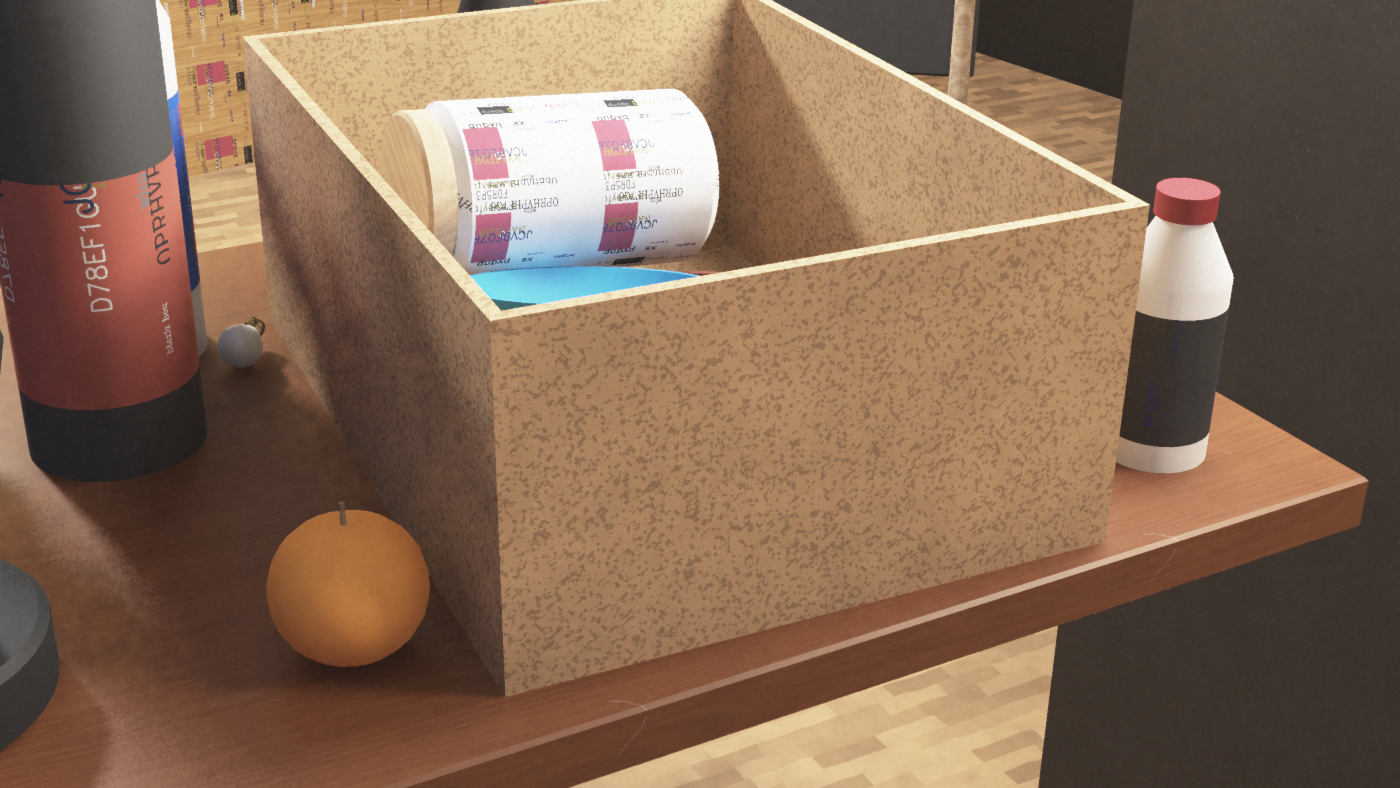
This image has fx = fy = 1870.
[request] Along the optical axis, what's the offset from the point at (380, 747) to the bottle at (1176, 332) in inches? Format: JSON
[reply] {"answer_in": 6.7}
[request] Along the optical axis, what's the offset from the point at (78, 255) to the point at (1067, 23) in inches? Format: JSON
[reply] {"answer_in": 140.3}
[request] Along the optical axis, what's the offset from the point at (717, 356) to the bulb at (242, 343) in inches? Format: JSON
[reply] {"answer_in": 11.0}
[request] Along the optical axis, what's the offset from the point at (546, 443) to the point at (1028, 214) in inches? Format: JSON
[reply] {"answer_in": 6.1}
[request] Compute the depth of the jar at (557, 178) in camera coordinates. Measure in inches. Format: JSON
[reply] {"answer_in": 35.3}
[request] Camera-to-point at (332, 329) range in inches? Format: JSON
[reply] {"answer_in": 36.9}
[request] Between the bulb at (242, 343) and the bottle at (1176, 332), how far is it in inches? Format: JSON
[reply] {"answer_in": 19.5}
